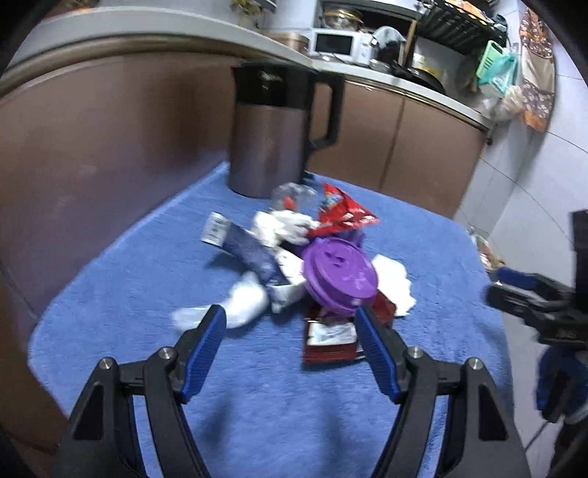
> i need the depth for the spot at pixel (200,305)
213 mm
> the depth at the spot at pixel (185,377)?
62 mm
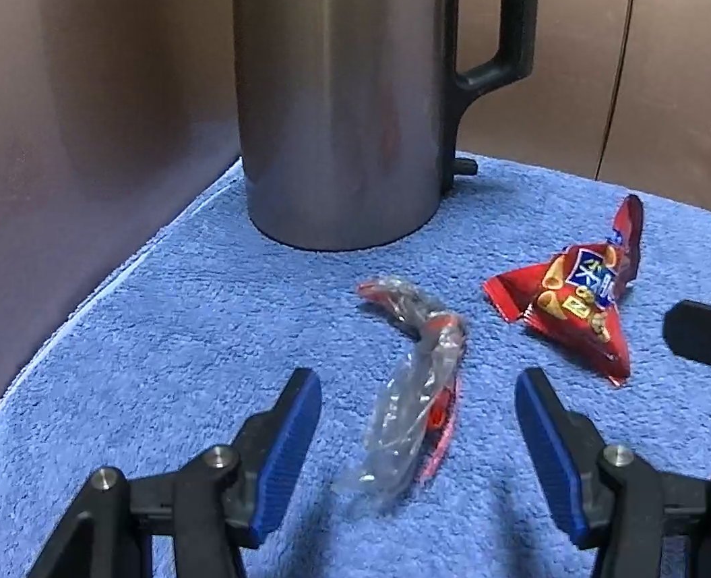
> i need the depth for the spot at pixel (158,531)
71 mm
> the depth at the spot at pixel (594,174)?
855 mm
